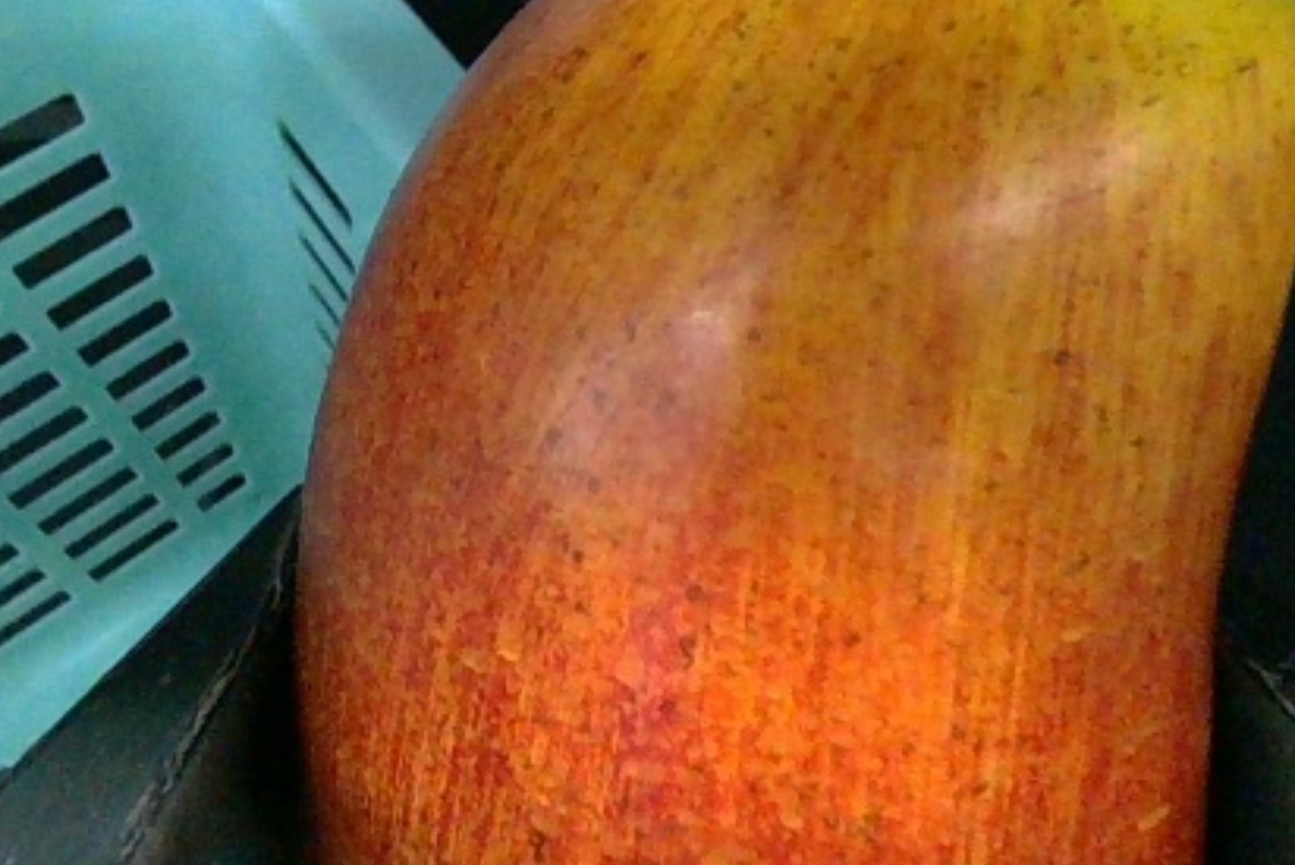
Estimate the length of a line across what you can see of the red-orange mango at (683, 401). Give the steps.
True size ≈ 5.2 cm
Opposite edges: (325, 401), (1258, 401)
Size in the image = 1258 - 325 = 933 px
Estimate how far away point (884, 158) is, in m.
0.060
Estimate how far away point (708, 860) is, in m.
0.059
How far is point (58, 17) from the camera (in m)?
0.200
